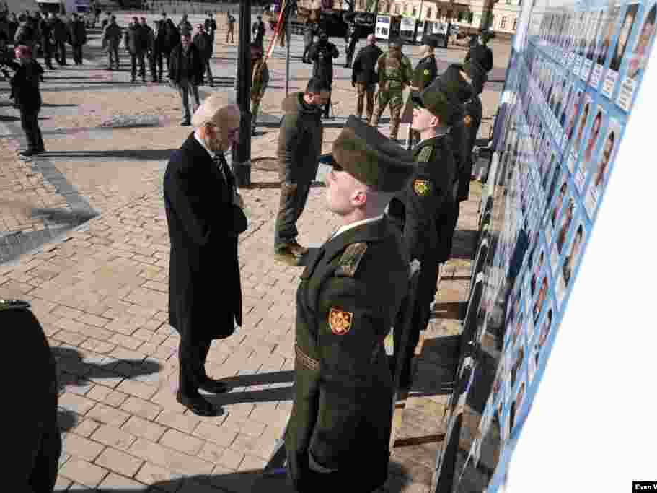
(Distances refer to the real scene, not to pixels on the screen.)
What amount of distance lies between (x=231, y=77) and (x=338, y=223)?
42.3 feet

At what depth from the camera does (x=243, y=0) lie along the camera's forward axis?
23.8ft

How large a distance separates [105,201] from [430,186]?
215 inches

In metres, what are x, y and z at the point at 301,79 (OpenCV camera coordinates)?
(-0.96, -6.00, 18.57)

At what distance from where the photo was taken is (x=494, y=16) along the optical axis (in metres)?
65.5

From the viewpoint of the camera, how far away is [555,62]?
3208mm

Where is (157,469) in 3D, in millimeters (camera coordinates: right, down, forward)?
(-1128, 1470, 3402)

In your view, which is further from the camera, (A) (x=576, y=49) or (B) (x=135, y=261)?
(B) (x=135, y=261)

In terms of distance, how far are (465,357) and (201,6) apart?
59809 mm

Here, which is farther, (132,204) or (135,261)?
(132,204)

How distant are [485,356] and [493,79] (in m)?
23.4

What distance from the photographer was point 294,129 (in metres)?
5.72

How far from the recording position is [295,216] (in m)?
6.22

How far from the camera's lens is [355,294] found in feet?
6.85

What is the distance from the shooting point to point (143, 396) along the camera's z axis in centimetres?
402

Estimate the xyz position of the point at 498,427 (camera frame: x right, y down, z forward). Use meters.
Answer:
(0.69, 0.73, 2.11)

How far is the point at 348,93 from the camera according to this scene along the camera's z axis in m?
17.0

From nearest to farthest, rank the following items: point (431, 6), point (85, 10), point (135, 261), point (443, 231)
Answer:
point (443, 231) → point (135, 261) → point (85, 10) → point (431, 6)

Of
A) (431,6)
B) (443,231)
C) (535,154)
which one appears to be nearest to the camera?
(535,154)

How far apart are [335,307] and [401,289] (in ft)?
1.18

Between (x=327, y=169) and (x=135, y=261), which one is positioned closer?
(x=135, y=261)

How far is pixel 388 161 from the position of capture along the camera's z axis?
2.20 m

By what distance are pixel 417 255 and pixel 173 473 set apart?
92.8 inches
